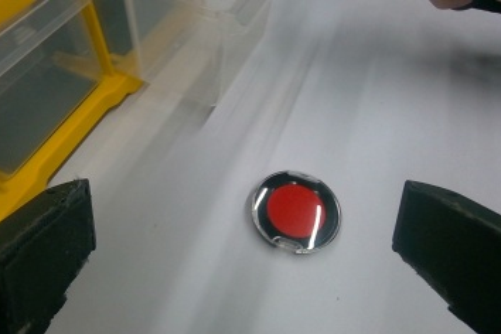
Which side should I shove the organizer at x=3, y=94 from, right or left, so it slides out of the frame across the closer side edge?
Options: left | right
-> right
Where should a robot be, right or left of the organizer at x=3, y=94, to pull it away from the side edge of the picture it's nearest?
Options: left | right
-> right
